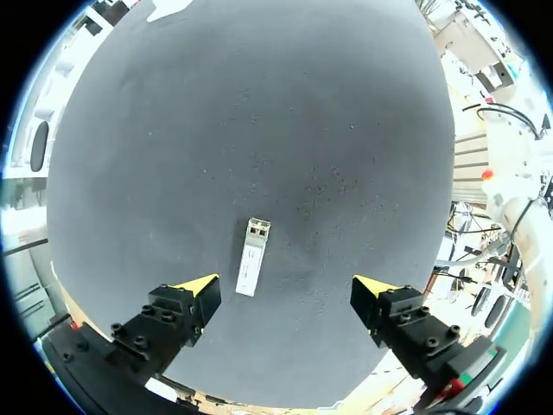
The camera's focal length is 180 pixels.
The distance from the camera to point (287, 360) is 0.133 metres.
Point (287, 360) and the optical module located at (251, 256) are 0.118 metres apart.
The Euclidean distance from the black table located at (260, 113) to point (152, 131) measures 0.097 metres.
